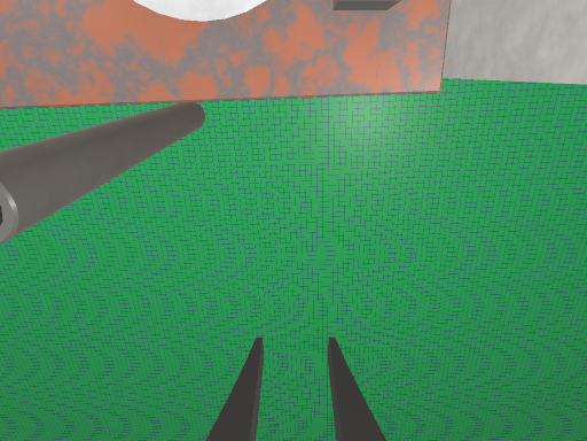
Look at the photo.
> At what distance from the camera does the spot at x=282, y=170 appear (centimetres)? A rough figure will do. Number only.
119
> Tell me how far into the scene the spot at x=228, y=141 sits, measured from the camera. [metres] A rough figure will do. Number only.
1.16
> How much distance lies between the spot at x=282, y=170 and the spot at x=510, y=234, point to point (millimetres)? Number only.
849
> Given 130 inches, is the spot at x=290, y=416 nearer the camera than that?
Yep
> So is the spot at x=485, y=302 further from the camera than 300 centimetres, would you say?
Nope
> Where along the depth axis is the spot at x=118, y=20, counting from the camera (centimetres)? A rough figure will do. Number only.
32
